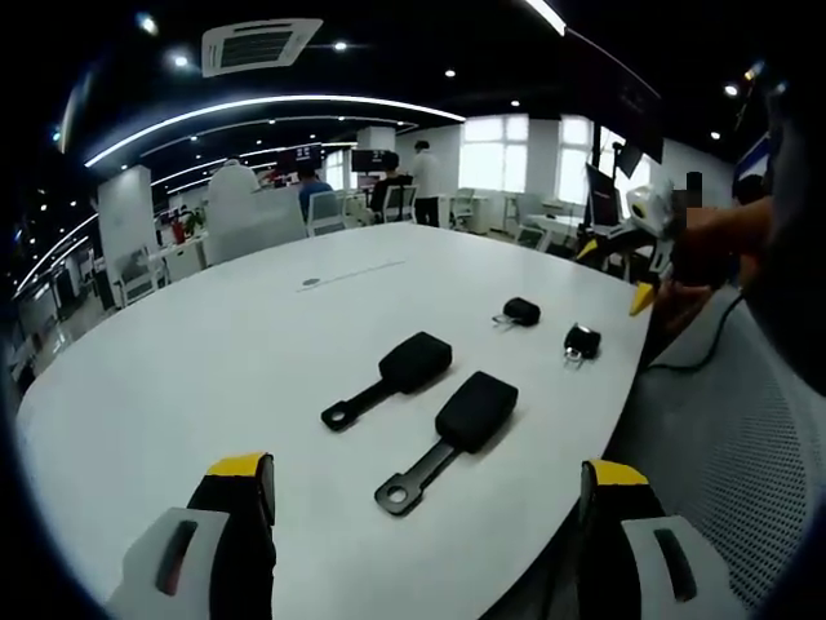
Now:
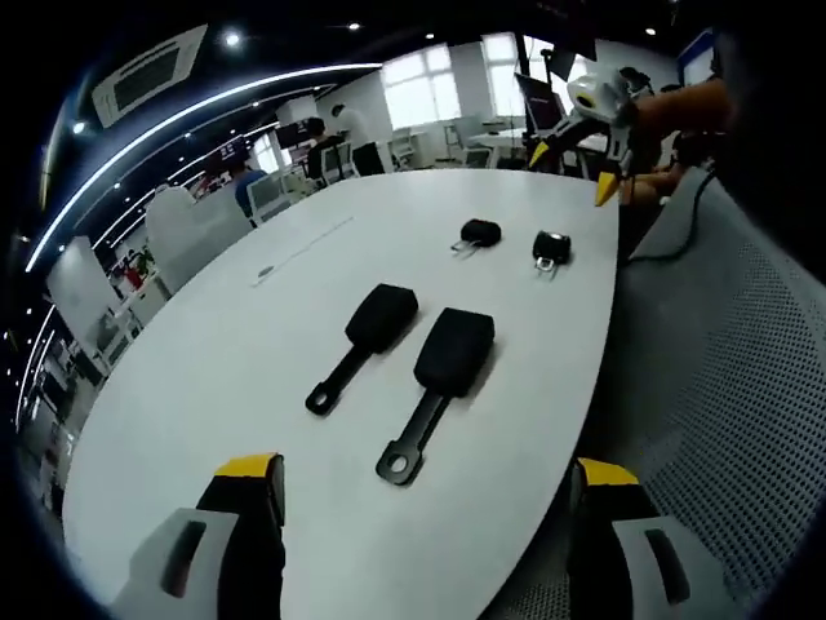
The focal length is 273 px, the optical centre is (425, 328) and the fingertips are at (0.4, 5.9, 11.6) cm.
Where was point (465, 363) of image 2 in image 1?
[483, 424]
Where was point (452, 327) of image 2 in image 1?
[479, 389]
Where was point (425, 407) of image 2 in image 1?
[436, 453]
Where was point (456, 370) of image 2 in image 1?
[473, 427]
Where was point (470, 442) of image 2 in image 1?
[470, 494]
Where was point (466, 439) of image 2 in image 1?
[468, 490]
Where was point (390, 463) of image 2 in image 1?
[390, 492]
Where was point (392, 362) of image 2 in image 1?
[416, 404]
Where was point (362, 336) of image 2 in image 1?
[392, 373]
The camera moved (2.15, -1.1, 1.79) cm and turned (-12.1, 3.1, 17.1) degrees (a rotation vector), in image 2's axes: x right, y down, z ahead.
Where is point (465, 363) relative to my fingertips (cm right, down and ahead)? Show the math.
Same point in image 1: (483, 424)
Lens distortion: too large to triangulate
Depth ~ 21.0 cm
Right of the camera = (x - centre x) * depth / focal length = (465 - 425) * 21.0 / 273 = 3.1 cm
Down from the camera = (y - centre y) * depth / focal length = (363 - 328) * 21.0 / 273 = 2.7 cm
From the fingertips = (right, down, depth) - fingertips = (3.1, 2.7, 21.0) - (0.4, 5.9, 11.6) = (2.7, -3.2, 9.4) cm
If I closed now, would that point be between the fingertips? no
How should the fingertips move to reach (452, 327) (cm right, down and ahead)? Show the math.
Same point in image 1: (479, 389)
Lens distortion: too large to triangulate
Depth ~ 23.1 cm
Right of the camera = (x - centre x) * depth / focal length = (452 - 425) * 23.1 / 273 = 2.3 cm
Down from the camera = (y - centre y) * depth / focal length = (327 - 328) * 23.1 / 273 = -0.1 cm
From the fingertips = (right, down, depth) - fingertips = (2.3, -0.1, 23.1) - (0.4, 5.9, 11.6) = (1.9, -6.0, 11.5) cm
If I closed now, would that point be between the fingertips? no
